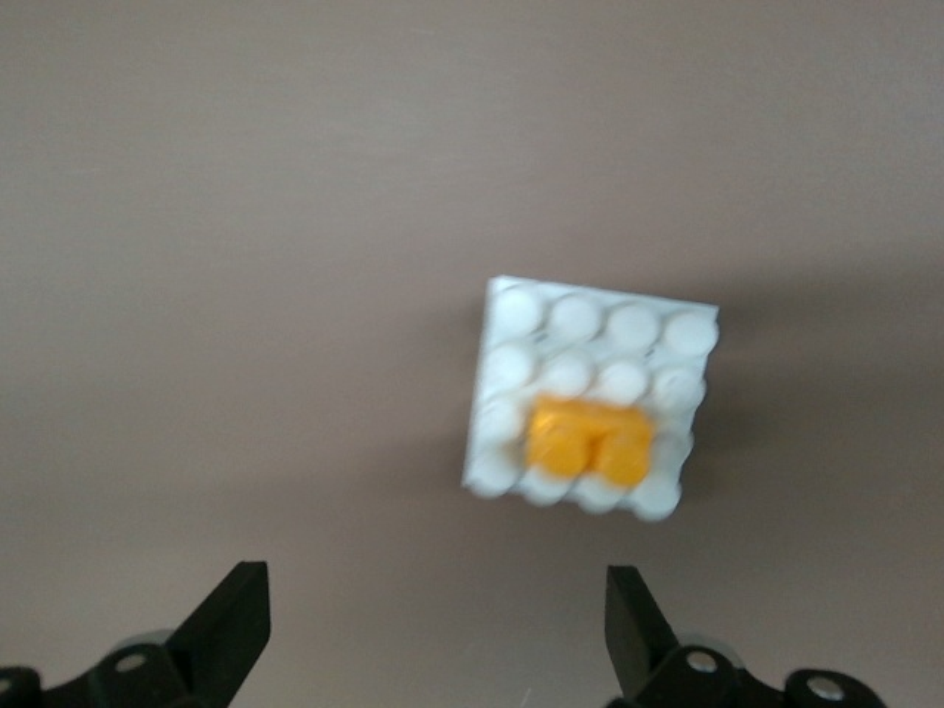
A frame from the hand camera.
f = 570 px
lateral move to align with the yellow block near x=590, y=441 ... 7cm right
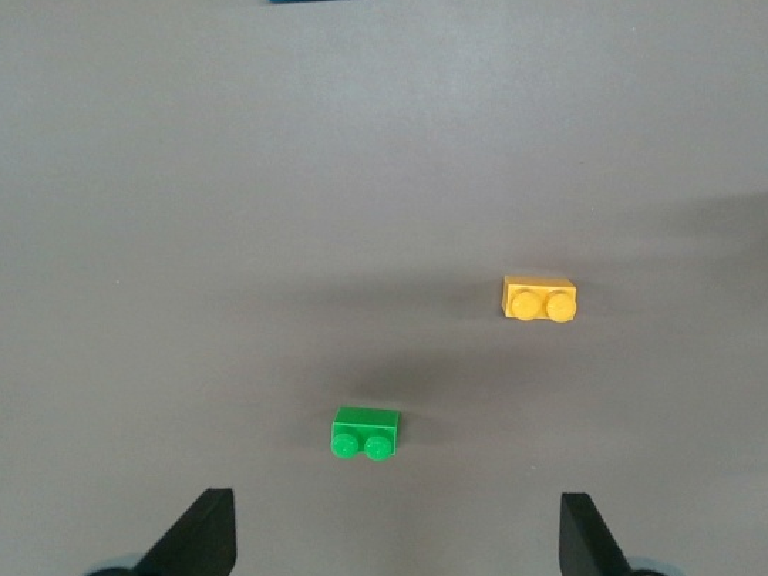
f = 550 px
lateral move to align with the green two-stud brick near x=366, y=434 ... 6cm left
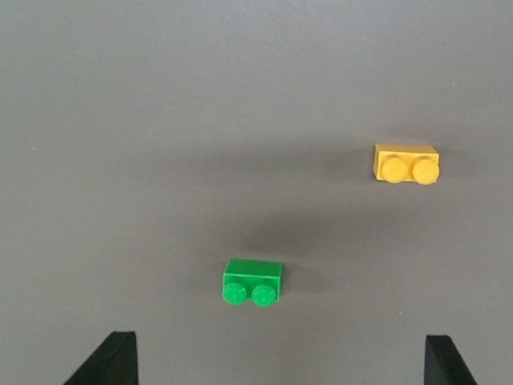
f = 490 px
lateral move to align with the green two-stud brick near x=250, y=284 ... 6cm left
